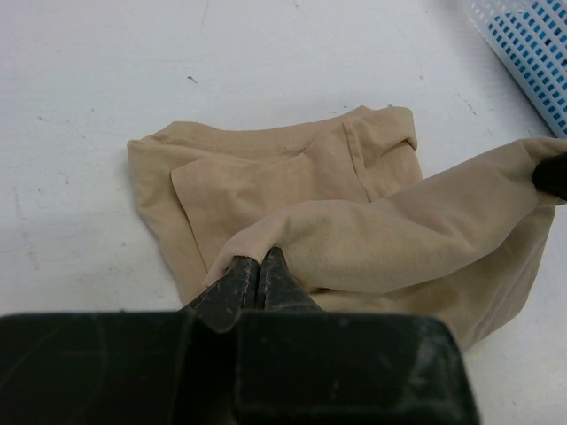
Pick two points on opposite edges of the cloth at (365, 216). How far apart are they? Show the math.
Real size ≈ 27.4 cm
Edge pixels: (134, 177), (543, 247)
Size in pixels = √((543 - 134)² + (247 - 177)²) = 415 px
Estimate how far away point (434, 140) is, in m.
0.365
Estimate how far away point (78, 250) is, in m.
0.233
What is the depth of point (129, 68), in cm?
30.3
